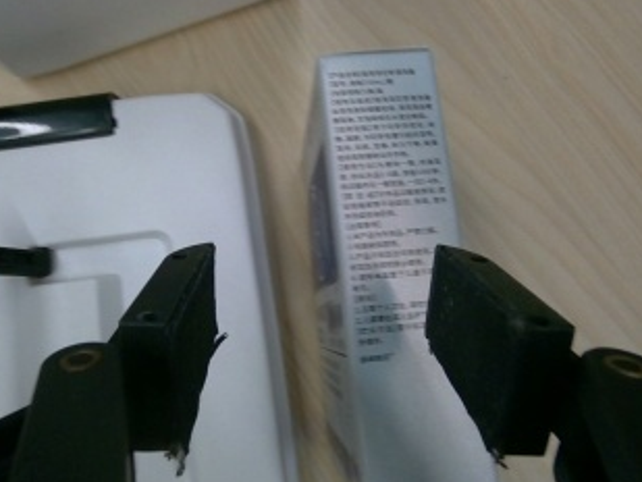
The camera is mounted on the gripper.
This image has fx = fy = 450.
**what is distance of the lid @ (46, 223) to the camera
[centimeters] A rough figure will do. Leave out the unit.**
18

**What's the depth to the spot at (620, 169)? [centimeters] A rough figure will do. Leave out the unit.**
24

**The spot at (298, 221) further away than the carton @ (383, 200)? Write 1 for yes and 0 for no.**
1

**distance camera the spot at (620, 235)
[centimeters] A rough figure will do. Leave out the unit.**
23

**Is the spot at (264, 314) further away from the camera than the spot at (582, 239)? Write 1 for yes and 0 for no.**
0

